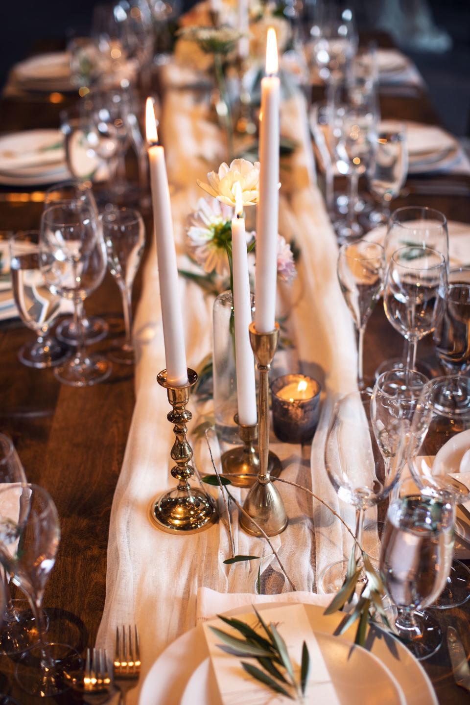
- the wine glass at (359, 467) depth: 40 inches
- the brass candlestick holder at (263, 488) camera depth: 42 inches
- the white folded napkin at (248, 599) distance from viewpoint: 39 inches
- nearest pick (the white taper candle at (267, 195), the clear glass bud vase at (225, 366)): the white taper candle
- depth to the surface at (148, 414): 48 inches
